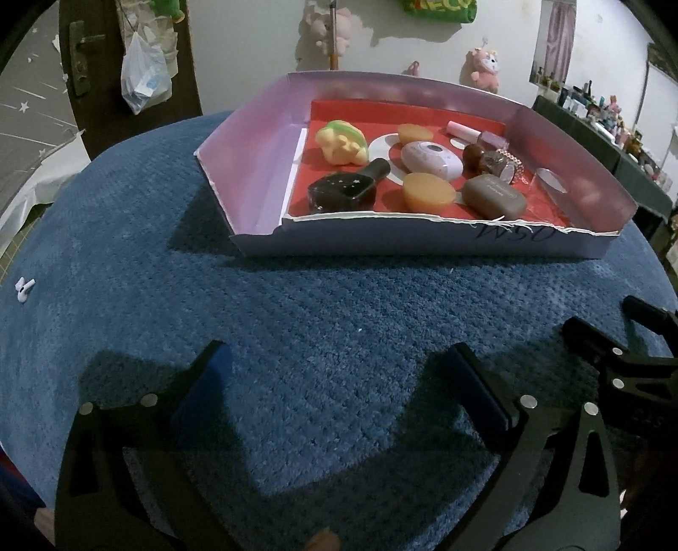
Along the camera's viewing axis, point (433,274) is 0.140 m out.
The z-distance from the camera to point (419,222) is 0.110 m.
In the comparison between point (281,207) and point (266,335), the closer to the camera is point (266,335).
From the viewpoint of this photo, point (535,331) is 0.114 m away.
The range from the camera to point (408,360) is 0.110 m.
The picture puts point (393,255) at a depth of 0.146 m.
